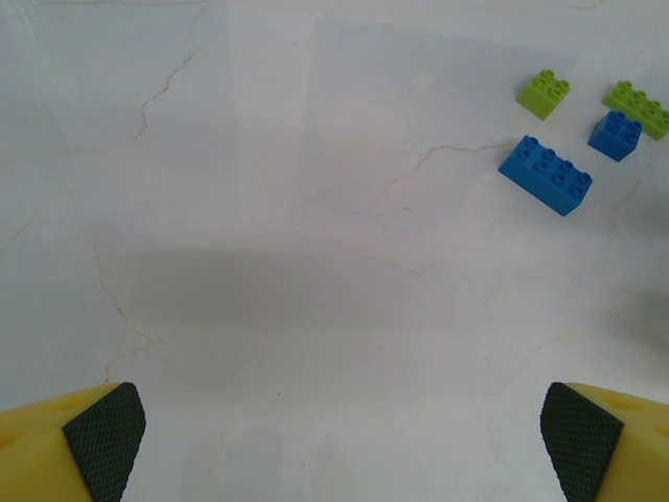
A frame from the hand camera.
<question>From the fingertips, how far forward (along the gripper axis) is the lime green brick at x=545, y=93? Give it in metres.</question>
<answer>0.310</answer>
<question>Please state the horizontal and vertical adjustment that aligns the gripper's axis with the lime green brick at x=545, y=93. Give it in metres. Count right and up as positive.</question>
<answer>(0.179, 0.041)</answer>
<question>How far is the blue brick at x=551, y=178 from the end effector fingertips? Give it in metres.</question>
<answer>0.287</answer>
